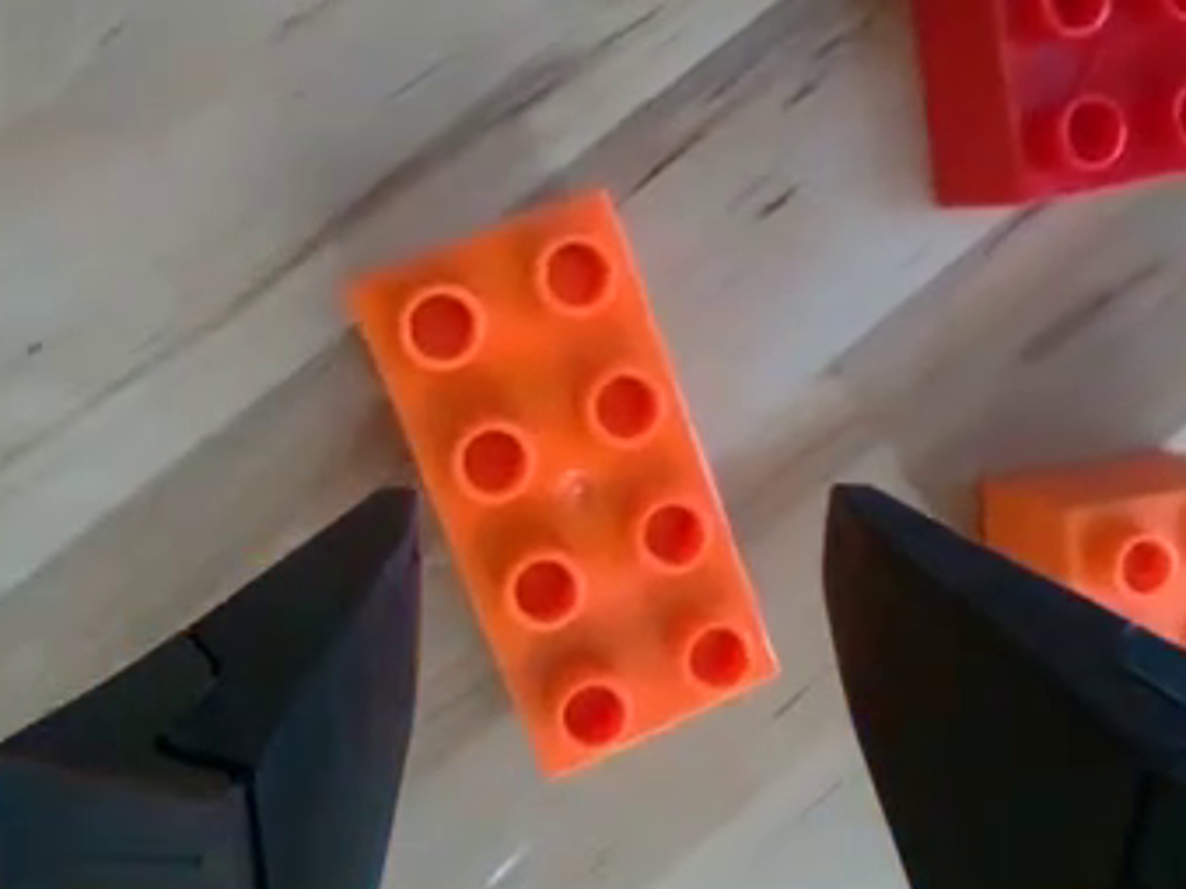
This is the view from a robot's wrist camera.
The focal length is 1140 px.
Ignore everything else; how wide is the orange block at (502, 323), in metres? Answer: The orange block at (502, 323) has a width of 0.030 metres.
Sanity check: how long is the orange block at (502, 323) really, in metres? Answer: In the real world, the longest dimension of the orange block at (502, 323) is about 0.062 metres.
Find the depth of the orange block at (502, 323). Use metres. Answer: In camera coordinates, the orange block at (502, 323) has a depth of 0.128 metres.
